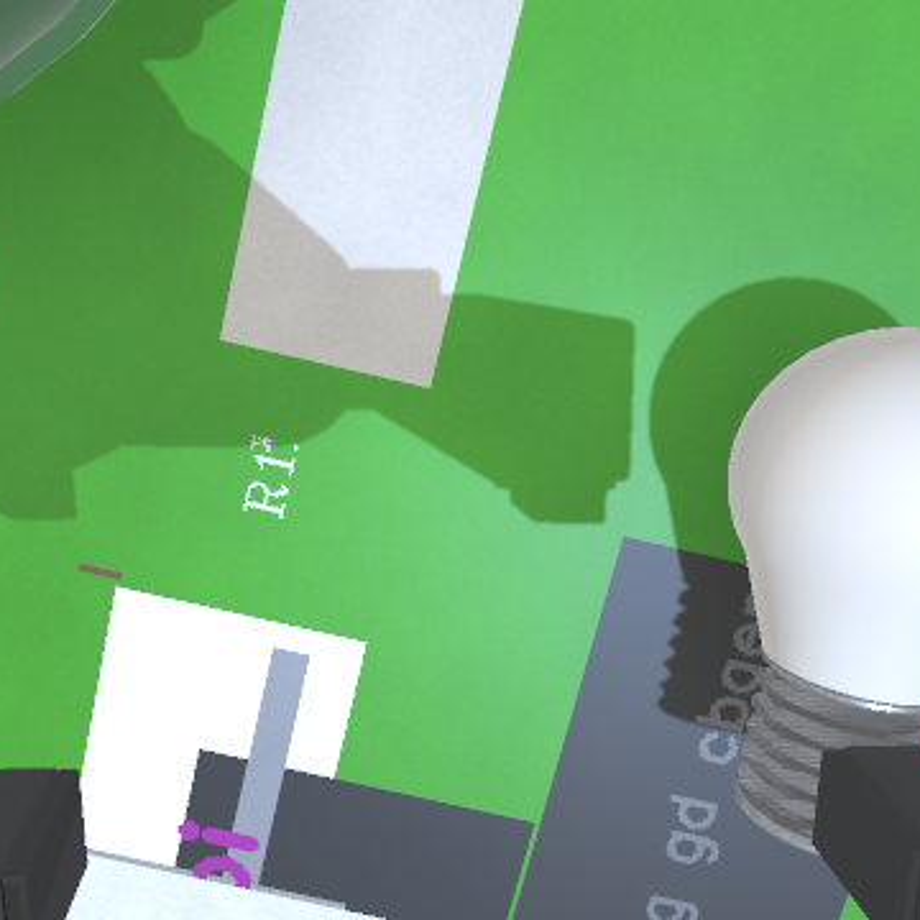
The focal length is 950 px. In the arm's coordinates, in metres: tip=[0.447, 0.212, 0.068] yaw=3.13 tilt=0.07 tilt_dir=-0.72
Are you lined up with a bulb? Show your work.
Bulb: pixel (888, 543)
Where the gripper would land: (432, 585)
Gap right in the picture ≈ 0.058 m
Gap up in the picture ≈ 0.020 m
Picture right, in the arm's axes = (cos(yaw), sin(yaw)) = (cos(3.13), sin(3.13)) = (-1.000, 0.012)
Picture up, in the arm's axes = (-sin(yaw), cos(yaw)) = (-0.012, -1.000)
Move = gap right × picture right + gap up × picture up = 0.058 × (-1.000, 0.012) + 0.020 × (-0.012, -1.000) = (-0.058, -0.019) m
Goal = tip + move = (0.447, 0.212) + (-0.058, -0.019) = (0.389, 0.193) m
Distance to move = √((-0.058)² + (-0.019)²) = 0.061 m
Lined up (within 0.02 m)? 0.061 ≥ 0.02, so no
